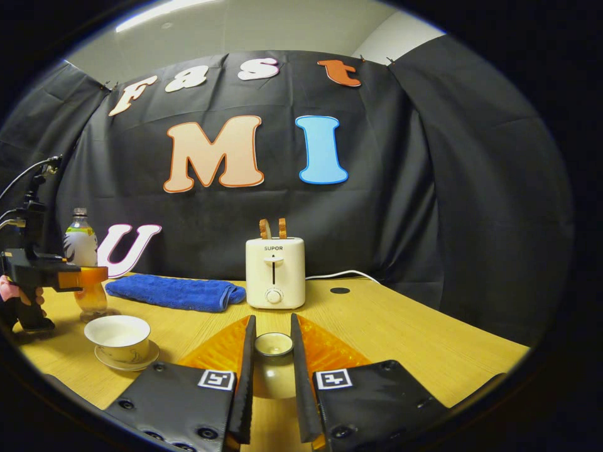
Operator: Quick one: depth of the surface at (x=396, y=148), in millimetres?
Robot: 634 millimetres
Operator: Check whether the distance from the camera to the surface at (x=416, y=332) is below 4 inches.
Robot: no
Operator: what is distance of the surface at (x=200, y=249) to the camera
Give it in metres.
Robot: 0.677 metres
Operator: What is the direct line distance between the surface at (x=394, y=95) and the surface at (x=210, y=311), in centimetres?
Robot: 110.9 centimetres
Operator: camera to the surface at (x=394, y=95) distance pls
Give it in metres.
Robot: 0.649 metres
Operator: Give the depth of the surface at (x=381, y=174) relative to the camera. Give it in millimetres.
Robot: 639 millimetres
